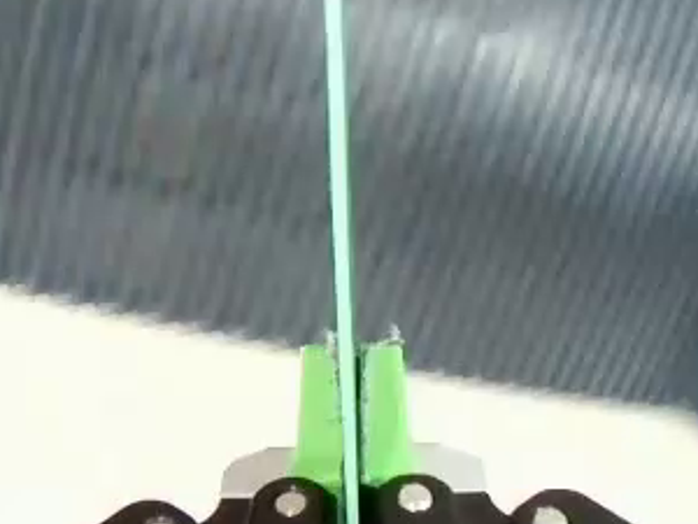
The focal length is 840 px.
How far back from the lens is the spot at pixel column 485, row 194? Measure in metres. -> Roughly 0.299 metres from the viewpoint.
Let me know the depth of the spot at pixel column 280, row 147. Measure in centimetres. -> Around 27.8 centimetres.
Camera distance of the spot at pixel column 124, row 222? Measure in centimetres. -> It's about 27.8 centimetres away.
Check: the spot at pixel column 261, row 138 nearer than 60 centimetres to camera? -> yep
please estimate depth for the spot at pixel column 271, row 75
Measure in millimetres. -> 267 millimetres or so.
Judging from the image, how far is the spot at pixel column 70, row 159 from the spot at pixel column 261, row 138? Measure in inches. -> Around 2.5 inches, point to point.
